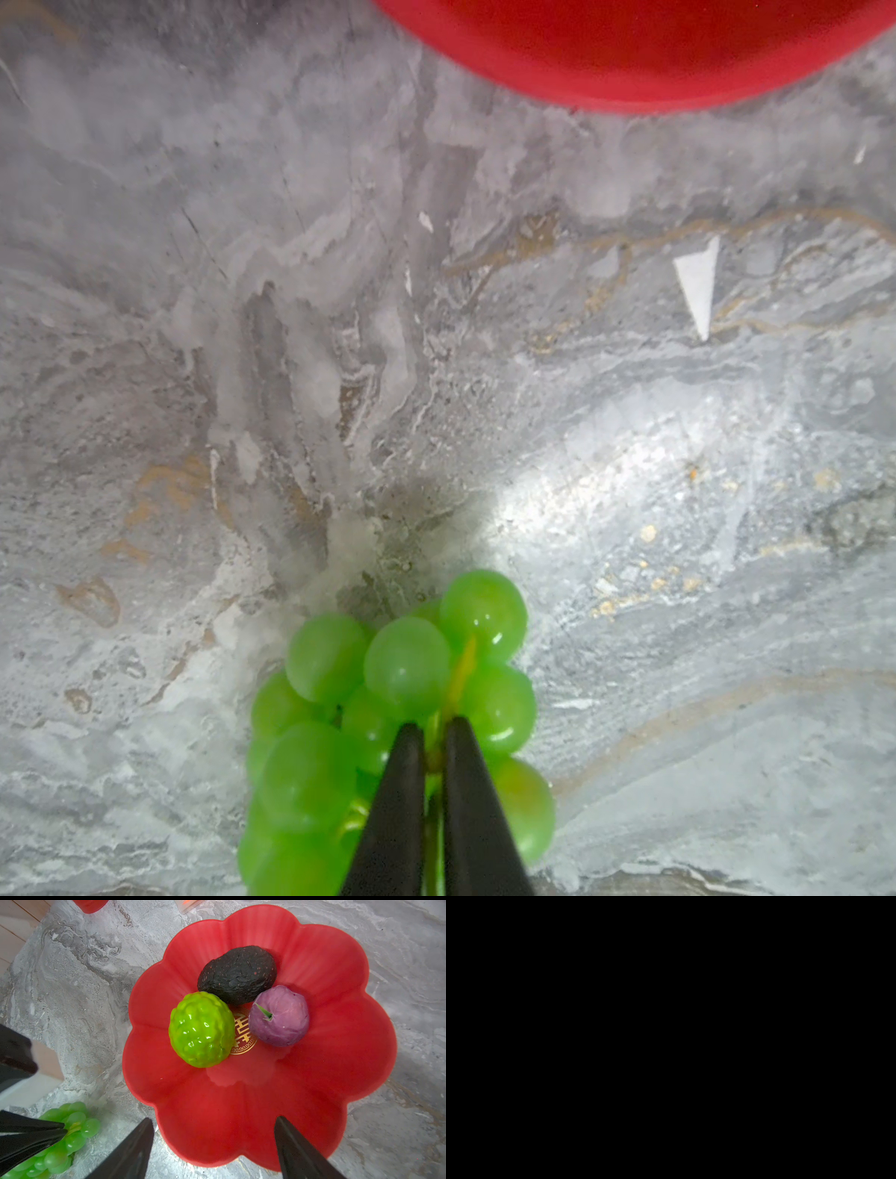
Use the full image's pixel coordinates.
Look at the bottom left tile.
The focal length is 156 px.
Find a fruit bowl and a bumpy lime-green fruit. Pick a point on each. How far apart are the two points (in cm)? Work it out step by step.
Fruit bowl: at (241, 1117), depth ≈ 15.3 cm
Bumpy lime-green fruit: at (201, 1029), depth ≈ 14.1 cm
Offset in the image plane ≈ 8.9 cm
Depth offset = 15.3 − 14.1 = 1.2 cm
Total distance = √(offset in the image plane² + depth offset²) = √(8.9² + 1.2²) = 9.0 cm
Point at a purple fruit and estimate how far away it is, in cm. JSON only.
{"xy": [280, 1016], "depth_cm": 14.2}
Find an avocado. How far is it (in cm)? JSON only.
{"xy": [238, 972], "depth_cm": 16.5}
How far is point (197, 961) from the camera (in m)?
0.21
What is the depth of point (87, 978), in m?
0.31
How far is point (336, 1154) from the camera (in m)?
0.15
